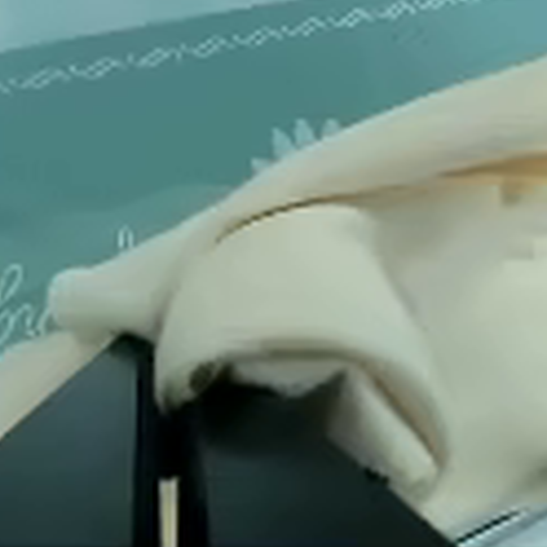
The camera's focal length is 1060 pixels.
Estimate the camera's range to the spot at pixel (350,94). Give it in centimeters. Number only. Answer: 63.7
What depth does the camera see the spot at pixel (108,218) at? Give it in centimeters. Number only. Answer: 54.5
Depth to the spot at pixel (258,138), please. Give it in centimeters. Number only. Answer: 59.9
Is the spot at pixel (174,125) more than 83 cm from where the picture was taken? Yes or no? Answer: No
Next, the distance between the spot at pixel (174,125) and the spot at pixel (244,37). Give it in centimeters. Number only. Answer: 7.4
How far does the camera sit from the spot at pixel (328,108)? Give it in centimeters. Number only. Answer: 62.7
